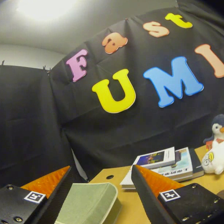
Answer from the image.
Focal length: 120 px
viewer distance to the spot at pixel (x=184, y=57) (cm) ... 64
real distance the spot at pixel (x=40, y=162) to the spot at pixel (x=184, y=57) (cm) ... 141
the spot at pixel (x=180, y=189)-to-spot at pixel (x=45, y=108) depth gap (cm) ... 95
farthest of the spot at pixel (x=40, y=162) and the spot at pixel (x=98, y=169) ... spot at pixel (x=98, y=169)
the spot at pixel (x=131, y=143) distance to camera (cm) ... 85
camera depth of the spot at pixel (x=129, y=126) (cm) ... 86
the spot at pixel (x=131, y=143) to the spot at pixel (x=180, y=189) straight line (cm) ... 82
